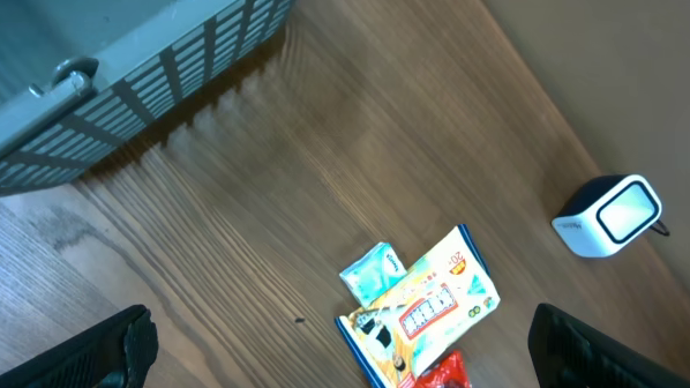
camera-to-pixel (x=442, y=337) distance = 0.509 meters
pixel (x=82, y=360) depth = 0.070 meters
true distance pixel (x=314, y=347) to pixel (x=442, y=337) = 0.174 meters
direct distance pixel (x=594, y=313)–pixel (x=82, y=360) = 0.744 meters
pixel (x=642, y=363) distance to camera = 0.065 meters
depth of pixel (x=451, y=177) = 0.550 meters
